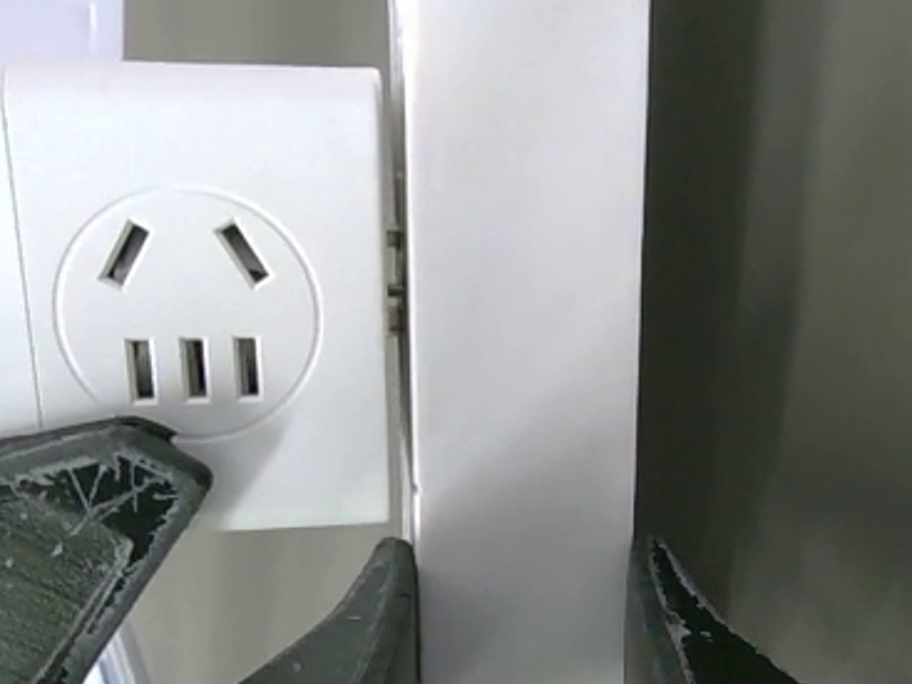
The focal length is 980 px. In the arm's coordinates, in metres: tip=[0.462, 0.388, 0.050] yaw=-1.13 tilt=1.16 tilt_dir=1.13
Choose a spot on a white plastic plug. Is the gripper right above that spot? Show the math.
White plastic plug: pixel (118, 240)
Spot straight below the gripper: (676, 535)
Error right in the picture ≈ -0.002 m
Error up in the picture ≈ 0.044 m
Picture right, in the arm's axes = (cos(yaw), sin(yaw)) = (cos(-1.13), sin(-1.13)) = (0.427, -0.904)
Picture up, in the arm's axes = (-sin(yaw), cos(yaw)) = (0.904, 0.427)
Move = error right × picture right + error up × picture up = -0.002 × (0.427, -0.904) + 0.044 × (0.904, 0.427) = (0.039, 0.021) m
New position = tip + move = (0.462, 0.388) + (0.039, 0.021) = (0.501, 0.409) m
Distance to move = √(0.039² + 0.021²) = 0.044 m
Lined up (within 0.02 m)? 0.044 ≥ 0.02, so no
